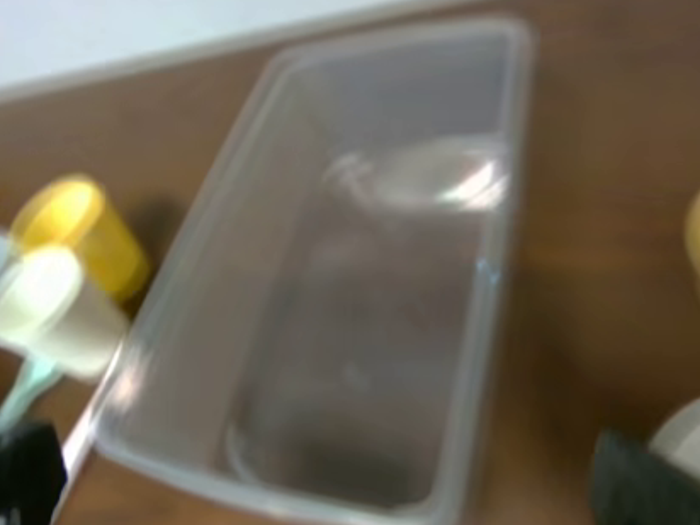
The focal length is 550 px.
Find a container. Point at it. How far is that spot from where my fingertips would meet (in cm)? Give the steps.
Where the fingertips would meet: pixel (316, 470), depth: about 9.5 cm
Container: pixel (291, 405), depth: about 35.5 cm
Ahead = object depth - fingertip depth = 35.5 - 9.5 = 26.0 cm
Right of the fingertips: about -1.7 cm
Down from the fingertips: about 5.4 cm
Straight-line distance = sqrt(ahead^2 + right^2 + down^2) = sqrt(26.0^2 + (-1.7)^2 + 5.4^2) = 26.6 cm
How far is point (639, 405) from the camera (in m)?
0.281
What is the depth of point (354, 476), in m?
0.313
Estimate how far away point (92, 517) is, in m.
0.362
